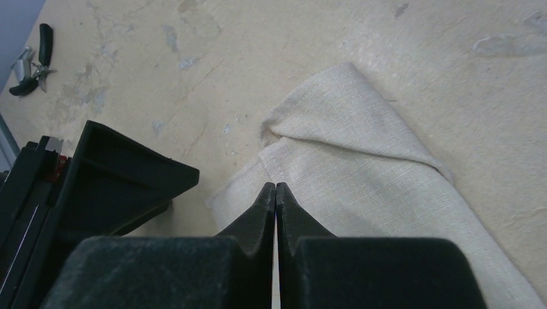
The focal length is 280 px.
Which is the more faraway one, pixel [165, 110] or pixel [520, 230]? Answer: pixel [165, 110]
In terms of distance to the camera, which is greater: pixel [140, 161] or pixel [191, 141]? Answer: pixel [191, 141]
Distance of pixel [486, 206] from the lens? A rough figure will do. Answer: 6 inches
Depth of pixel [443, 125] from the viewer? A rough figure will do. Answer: 7 inches
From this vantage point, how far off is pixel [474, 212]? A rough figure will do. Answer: 6 inches
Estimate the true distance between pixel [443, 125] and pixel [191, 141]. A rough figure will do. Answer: 8 inches
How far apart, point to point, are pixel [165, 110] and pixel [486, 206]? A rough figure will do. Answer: 11 inches
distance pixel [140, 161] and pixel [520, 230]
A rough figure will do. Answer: 9 inches
